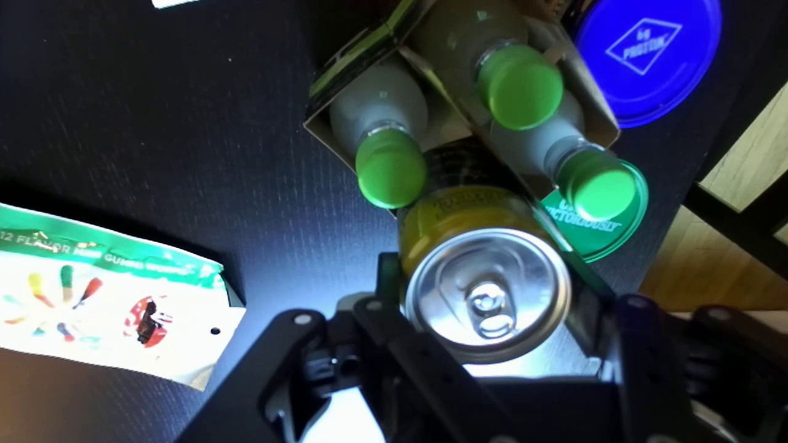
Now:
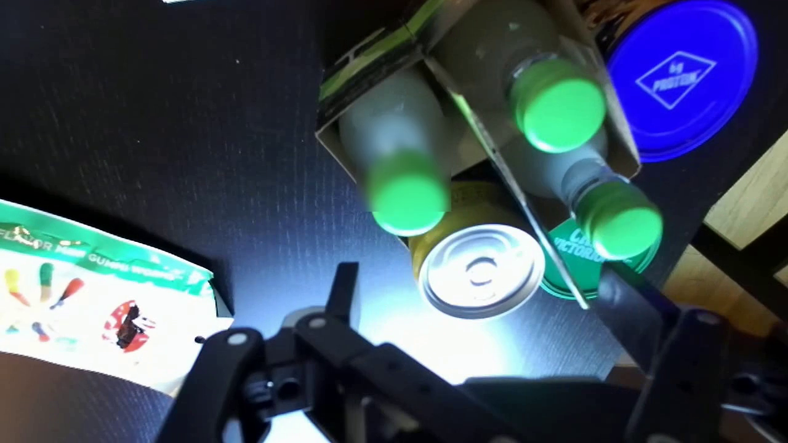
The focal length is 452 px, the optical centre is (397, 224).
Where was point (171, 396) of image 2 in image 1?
[193, 386]
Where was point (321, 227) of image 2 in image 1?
[322, 214]
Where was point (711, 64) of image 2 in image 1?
[677, 27]
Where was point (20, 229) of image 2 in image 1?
[38, 234]
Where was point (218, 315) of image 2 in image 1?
[230, 305]
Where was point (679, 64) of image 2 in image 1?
[646, 30]
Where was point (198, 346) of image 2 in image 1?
[214, 337]
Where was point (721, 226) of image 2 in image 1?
[725, 192]
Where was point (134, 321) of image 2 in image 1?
[152, 316]
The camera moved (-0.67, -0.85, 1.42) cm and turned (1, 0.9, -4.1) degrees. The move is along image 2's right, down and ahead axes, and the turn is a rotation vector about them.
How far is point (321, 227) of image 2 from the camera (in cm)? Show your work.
In image 1: (322, 214)
Lens distortion: small
With the camera's turn undone = (322, 214) rotated by (-1, -0.9, 4.1) degrees = (315, 216)
Disparity in y = 216 − 227 = -11 px
Pixels from centre = 216 − 224 = -8 px
Depth = (focal length × move down − pixels from centre × move ahead) ÷ disparity = (452 × (-0.85) − (-8) × 1.42) ÷ (-11) = (-384.2 − (-11.36)) ÷ (-11) = -372.84 ÷ (-11) = 33.9 cm
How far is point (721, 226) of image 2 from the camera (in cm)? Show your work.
In image 1: (725, 192)
Lens distortion: small
With the camera's turn undone = (725, 192) rotated by (-1, -0.9, 4.1) degrees = (715, 223)
Disparity in x = 715 − 721 = -6 px, too small to triangulate
Estimated depth ≈ 142.5 cm
